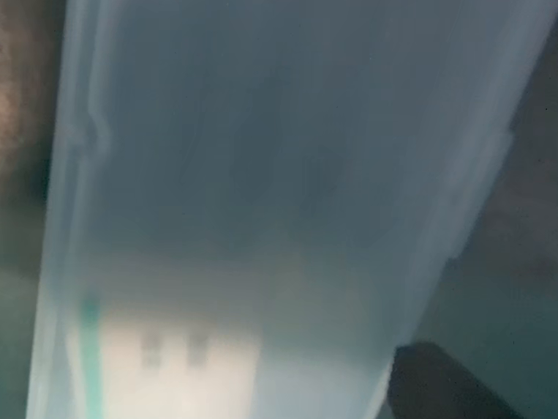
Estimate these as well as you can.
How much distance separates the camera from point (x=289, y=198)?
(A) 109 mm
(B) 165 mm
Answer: (A) 109 mm
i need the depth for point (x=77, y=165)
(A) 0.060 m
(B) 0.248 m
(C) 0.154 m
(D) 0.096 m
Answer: (D) 0.096 m
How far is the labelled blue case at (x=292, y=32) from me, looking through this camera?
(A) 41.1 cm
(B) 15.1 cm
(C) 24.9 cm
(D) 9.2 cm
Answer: (D) 9.2 cm
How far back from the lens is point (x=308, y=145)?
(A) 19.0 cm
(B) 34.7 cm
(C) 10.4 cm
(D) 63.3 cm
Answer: (C) 10.4 cm
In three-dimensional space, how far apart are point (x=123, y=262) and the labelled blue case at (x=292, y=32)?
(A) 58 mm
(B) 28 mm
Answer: (A) 58 mm
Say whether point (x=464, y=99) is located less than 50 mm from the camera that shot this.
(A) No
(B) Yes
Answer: (A) No
